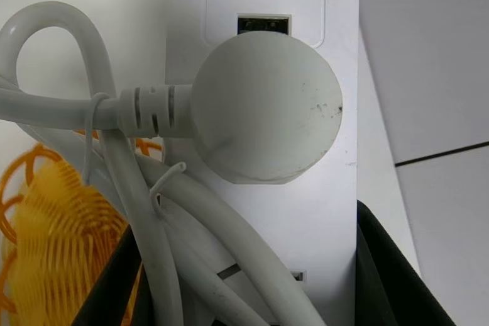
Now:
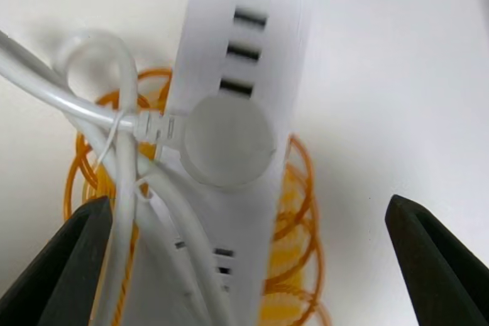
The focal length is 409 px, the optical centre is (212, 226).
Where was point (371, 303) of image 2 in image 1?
hidden
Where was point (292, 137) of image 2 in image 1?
hidden
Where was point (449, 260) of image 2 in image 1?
on the gripper
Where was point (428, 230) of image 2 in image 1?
on the gripper
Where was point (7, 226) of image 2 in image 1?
out of view
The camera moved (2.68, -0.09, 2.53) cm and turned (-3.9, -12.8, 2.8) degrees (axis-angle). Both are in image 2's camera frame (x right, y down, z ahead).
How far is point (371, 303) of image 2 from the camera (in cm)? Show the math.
Match in image 1: hidden, so can't triangulate
Depth by eye ~ 28.1 cm
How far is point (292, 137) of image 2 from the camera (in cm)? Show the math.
Match in image 1: hidden, so can't triangulate
Depth by eye ~ 26.9 cm
